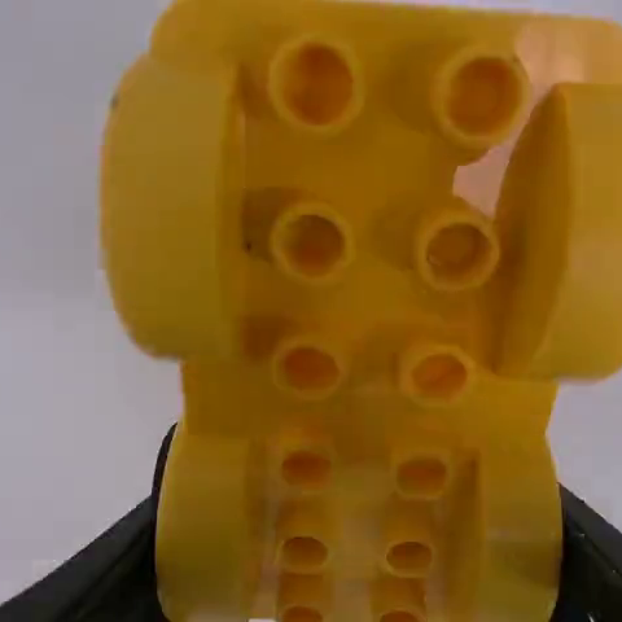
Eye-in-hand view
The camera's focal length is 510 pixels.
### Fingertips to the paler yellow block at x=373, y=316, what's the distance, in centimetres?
roughly 4.5 cm

